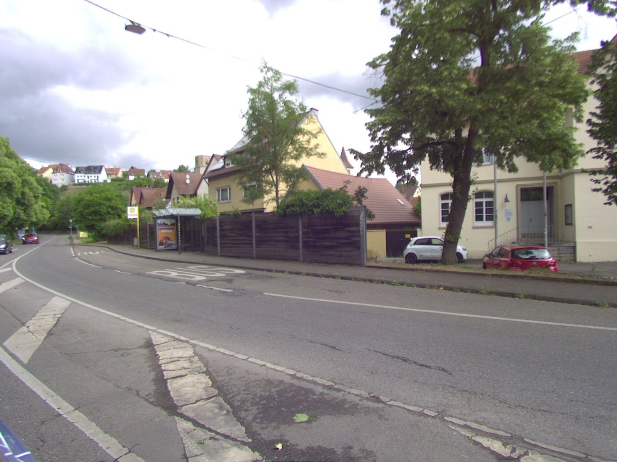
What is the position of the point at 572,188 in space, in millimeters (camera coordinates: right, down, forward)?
(13758, -2158, 20486)

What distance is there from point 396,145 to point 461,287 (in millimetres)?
7882

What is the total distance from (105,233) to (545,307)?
48.3 meters

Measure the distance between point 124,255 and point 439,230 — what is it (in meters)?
21.4

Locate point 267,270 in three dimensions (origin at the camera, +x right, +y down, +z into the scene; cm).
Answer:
(-149, 138, 1373)

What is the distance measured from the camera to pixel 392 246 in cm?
2615

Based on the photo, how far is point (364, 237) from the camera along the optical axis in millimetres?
13299

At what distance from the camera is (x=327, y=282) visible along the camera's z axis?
11.2 metres

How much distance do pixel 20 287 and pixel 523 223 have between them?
25.2 m

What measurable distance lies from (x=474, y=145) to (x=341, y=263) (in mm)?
6010

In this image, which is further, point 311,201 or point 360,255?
point 311,201

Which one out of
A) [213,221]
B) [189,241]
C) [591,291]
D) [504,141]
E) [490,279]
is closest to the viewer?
[591,291]

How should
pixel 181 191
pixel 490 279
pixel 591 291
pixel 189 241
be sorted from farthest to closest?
1. pixel 181 191
2. pixel 189 241
3. pixel 490 279
4. pixel 591 291

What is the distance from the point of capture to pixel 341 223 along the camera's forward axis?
550 inches

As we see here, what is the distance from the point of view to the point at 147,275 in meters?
14.2

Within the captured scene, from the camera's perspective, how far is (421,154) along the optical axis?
14.8 metres

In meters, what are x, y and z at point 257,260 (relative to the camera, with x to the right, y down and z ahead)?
(-2.31, 1.29, 17.08)

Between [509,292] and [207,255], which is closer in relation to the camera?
[509,292]

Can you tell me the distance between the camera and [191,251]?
25475mm

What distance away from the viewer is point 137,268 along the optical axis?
55.7 ft

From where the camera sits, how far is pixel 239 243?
18.4 meters

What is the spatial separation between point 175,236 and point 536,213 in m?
23.2
